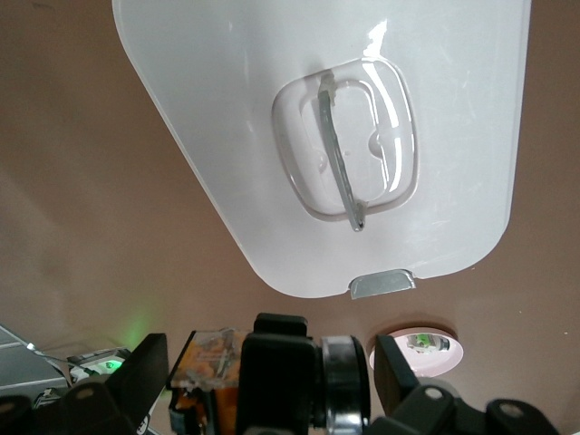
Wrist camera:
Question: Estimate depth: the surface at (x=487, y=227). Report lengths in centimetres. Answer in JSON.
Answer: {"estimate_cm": 30.1}

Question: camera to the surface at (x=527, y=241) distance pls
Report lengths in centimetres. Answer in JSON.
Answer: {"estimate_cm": 51.9}

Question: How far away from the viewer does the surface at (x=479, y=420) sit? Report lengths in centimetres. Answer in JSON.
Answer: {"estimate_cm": 10.0}

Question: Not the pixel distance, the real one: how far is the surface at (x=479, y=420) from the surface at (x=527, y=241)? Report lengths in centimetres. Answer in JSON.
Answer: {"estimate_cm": 51.4}

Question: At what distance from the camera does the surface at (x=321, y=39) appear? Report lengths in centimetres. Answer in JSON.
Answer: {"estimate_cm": 20.8}

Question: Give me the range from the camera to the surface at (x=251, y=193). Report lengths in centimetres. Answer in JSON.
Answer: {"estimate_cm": 28.6}

